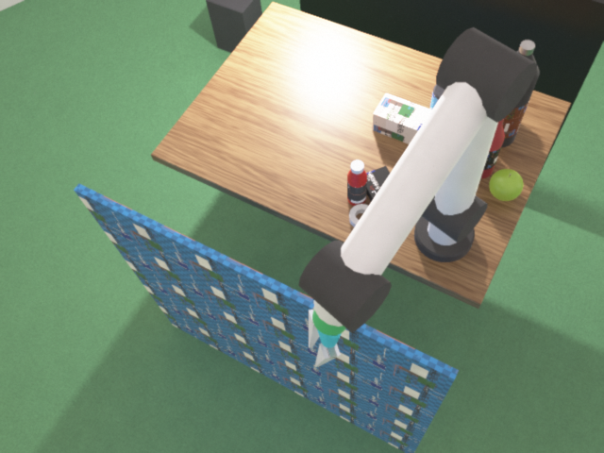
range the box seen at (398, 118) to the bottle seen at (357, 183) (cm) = 24
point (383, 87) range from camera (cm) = 169
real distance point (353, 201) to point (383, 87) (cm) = 39
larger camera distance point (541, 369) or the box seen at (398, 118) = point (541, 369)
